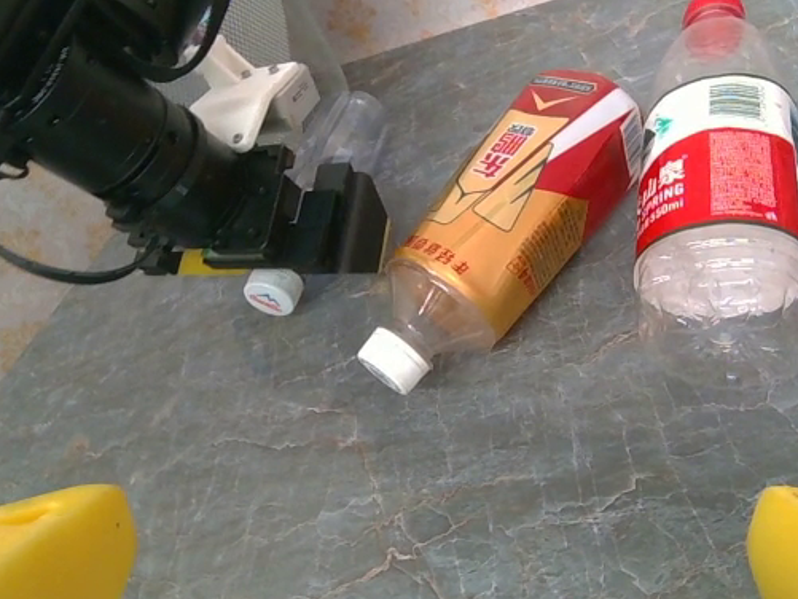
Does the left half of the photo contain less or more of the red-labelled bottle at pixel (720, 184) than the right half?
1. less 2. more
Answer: 1
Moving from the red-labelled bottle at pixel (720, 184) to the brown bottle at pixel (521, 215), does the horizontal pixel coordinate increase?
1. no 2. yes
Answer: 1
